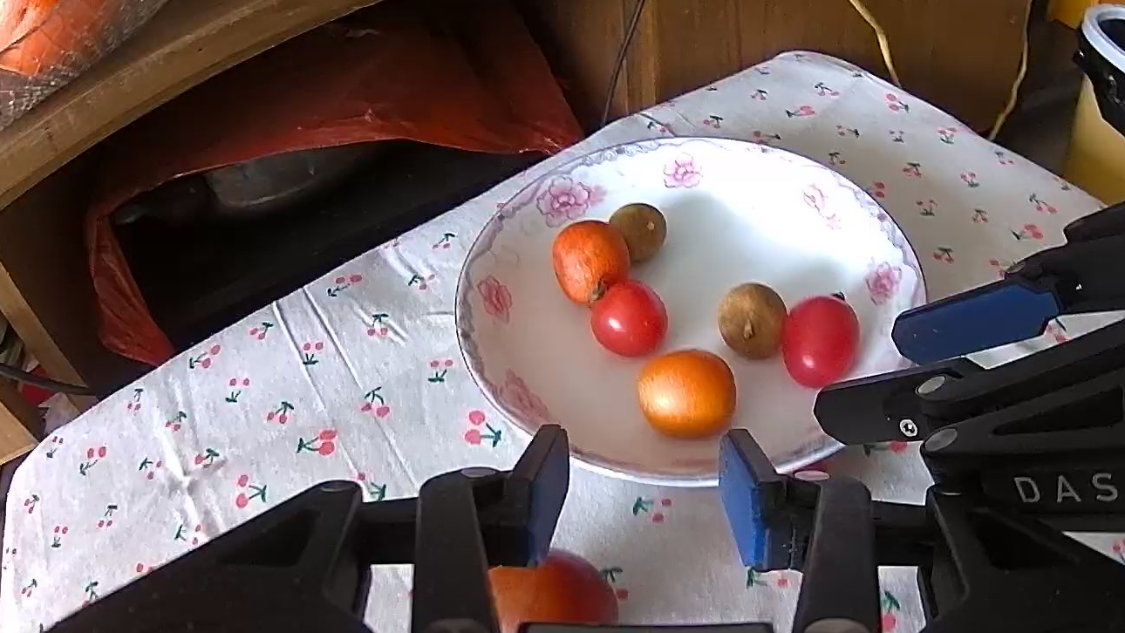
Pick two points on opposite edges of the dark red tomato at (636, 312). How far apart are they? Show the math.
Actual size ≈ 2.8 cm
Edge pixels: (606, 347), (655, 292)
Size in the image = √((655 − 606)² + (347 − 292)²) = 74 px
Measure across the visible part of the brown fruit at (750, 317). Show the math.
Actual size ≈ 2.8 cm
Edge pixels: (743, 355), (758, 283)
Size in the image = √((758 − 743)² + (355 − 283)²) = 74 px
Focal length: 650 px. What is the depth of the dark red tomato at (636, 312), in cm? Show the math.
Depth = focal length × actual size / size in the image = 650 × 2.8 / 74 = 24.6 cm
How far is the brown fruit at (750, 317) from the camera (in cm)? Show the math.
Depth = focal length × actual size / size in the image = 650 × 2.8 / 74 = 24.6 cm
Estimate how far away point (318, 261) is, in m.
0.353
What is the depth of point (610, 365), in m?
0.249
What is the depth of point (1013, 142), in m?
0.654
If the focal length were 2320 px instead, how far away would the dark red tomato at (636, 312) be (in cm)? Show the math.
Depth = focal length × actual size / size in the image = 2320 × 2.8 / 74 = 87.8 cm
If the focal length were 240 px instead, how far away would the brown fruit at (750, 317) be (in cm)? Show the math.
Depth = focal length × actual size / size in the image = 240 × 2.8 / 74 = 9.1 cm
